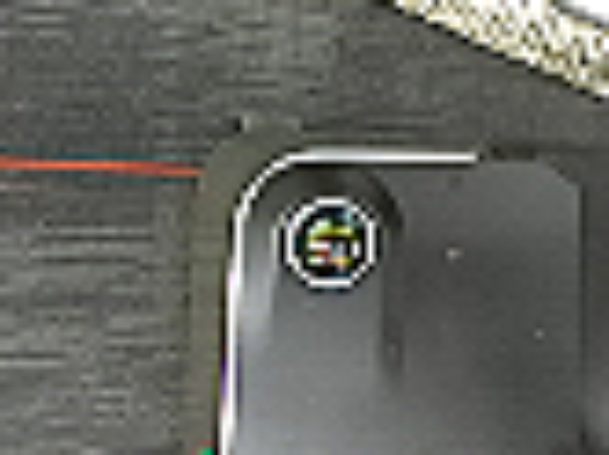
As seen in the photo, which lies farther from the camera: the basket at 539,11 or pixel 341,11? pixel 341,11
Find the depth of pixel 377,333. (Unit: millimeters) 397 mm
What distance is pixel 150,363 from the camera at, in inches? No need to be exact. 26 in
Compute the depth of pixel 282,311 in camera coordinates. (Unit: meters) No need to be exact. 0.39 m
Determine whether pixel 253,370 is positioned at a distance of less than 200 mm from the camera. no
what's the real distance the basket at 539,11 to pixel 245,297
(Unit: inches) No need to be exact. 14 in
